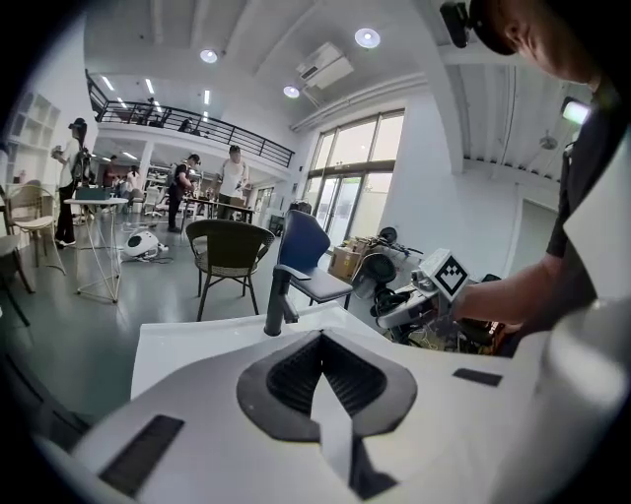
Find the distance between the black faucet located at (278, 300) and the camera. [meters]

0.303 meters from the camera.

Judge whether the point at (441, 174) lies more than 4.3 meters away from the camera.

No

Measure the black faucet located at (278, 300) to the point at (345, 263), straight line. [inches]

I get 92.3 inches.

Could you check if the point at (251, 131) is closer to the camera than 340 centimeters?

No

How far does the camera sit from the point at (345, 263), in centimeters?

The point at (345, 263) sits about 257.3 centimeters away.

